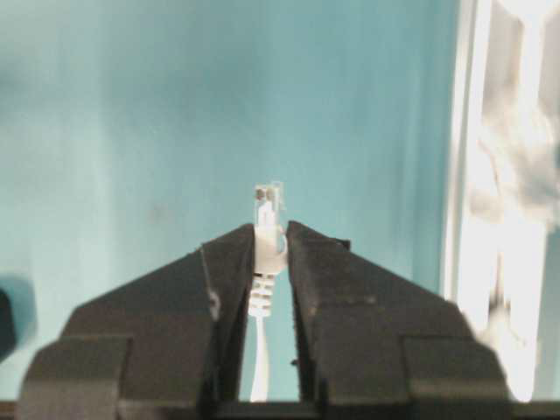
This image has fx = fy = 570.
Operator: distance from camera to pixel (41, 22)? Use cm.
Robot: 22.0 cm
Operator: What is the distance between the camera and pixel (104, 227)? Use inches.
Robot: 9.4 in
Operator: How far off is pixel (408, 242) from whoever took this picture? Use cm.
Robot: 23.3 cm
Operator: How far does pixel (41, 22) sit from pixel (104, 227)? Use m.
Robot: 0.084 m
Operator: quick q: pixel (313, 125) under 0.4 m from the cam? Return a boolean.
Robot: true
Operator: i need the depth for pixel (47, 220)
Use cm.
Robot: 23.8 cm
